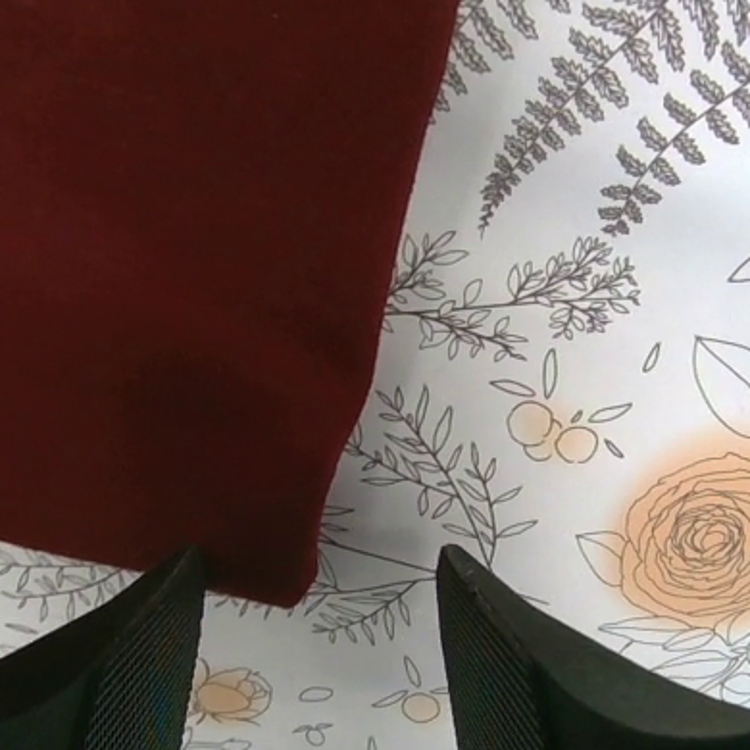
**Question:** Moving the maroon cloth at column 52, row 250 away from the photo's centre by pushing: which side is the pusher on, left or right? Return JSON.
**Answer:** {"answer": "right"}

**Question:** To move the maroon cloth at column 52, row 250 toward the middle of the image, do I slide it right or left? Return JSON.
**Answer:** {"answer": "right"}

